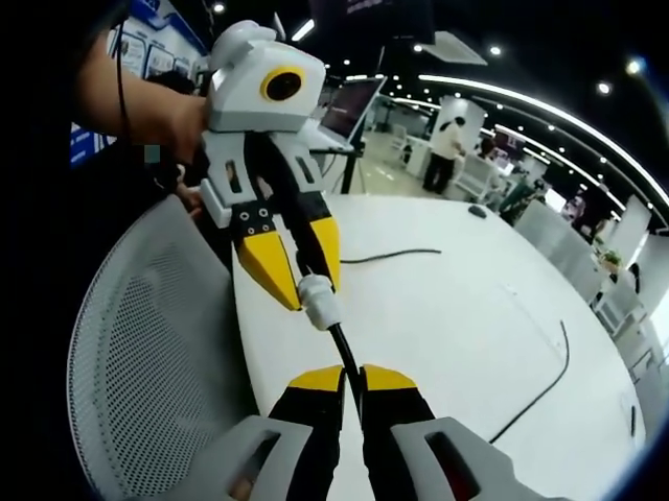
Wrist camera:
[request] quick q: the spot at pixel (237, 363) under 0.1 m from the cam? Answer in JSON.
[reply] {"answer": false}
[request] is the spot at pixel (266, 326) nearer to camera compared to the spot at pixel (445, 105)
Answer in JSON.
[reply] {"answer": true}
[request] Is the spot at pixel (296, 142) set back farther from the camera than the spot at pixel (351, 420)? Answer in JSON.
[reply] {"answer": false}
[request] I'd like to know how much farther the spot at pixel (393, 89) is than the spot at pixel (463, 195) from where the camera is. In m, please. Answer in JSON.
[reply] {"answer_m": 1.951}
